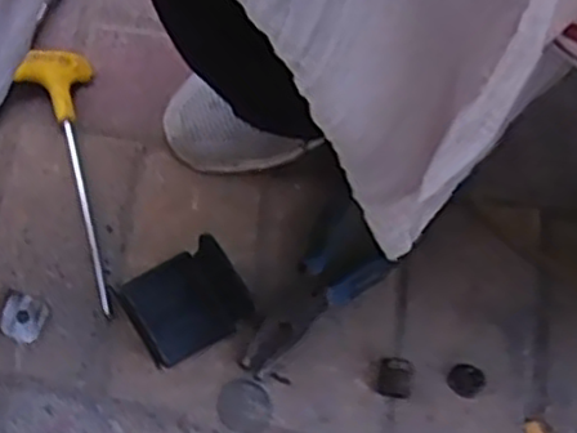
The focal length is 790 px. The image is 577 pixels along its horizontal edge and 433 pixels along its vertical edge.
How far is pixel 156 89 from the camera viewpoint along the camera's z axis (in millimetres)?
654

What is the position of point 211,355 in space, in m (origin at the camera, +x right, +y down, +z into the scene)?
(-0.056, 0.099, 0.567)

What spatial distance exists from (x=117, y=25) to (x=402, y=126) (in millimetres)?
377

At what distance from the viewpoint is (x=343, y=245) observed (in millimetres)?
615

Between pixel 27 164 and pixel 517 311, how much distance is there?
0.380 metres

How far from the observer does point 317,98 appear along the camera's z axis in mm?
315

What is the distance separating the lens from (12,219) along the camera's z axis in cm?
57.1

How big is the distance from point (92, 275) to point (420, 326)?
9.54 inches

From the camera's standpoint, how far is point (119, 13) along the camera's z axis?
0.652m

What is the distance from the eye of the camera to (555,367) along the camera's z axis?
0.627 m

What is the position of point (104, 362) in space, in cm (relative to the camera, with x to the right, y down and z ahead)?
(-12.9, 10.3, 54.3)

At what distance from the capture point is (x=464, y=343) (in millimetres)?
620

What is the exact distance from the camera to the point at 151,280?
577 millimetres

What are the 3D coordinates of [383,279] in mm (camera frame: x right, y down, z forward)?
(63, 47, 617)

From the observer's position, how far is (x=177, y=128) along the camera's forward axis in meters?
0.598

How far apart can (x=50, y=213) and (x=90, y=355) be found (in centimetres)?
11.2

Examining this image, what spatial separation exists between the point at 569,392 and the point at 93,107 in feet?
1.328
